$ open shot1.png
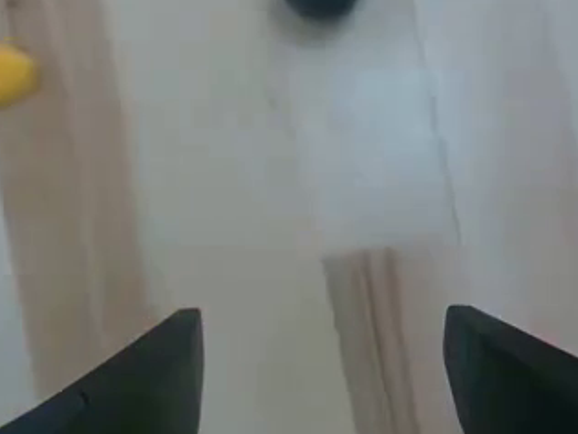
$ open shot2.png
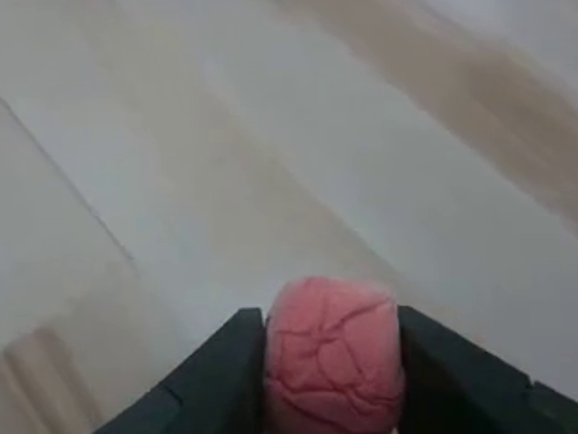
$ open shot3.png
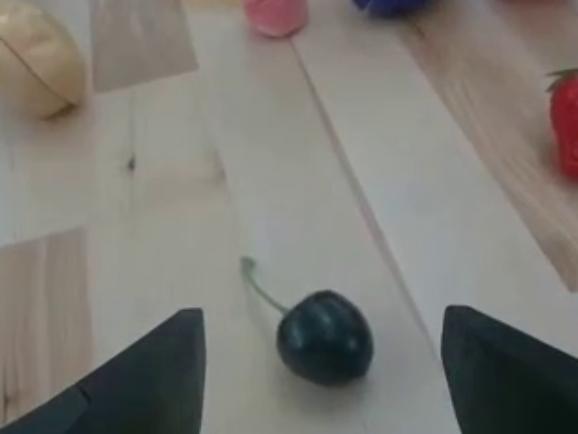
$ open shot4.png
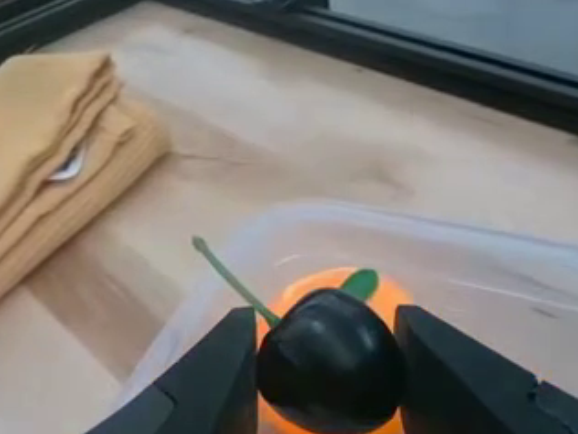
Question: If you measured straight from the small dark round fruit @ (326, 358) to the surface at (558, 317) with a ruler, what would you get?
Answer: 5.8 inches.

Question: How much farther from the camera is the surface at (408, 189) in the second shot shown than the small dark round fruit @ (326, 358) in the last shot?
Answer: 2.2 inches.

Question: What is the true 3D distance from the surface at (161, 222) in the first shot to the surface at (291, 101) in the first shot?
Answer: 2.1 inches.

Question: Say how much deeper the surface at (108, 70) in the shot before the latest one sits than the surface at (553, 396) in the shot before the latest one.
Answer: 7.6 inches.

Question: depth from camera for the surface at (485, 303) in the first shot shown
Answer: 7.4 inches.

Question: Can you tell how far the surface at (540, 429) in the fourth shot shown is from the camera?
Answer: 2.5 inches.

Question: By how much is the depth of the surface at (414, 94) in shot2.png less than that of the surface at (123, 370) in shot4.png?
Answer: 1.7 inches.

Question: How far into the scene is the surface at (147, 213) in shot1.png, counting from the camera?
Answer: 7.0 inches.

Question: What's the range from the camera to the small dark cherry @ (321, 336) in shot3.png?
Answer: 5.9 inches.

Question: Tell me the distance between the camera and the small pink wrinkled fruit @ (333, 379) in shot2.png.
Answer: 3.5 inches.

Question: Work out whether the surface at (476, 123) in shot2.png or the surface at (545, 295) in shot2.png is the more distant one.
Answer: The surface at (476, 123) in shot2.png.

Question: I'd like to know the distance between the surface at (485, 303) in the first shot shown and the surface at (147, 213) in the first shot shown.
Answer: 4.3 inches.

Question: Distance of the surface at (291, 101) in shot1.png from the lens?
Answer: 7.3 inches.

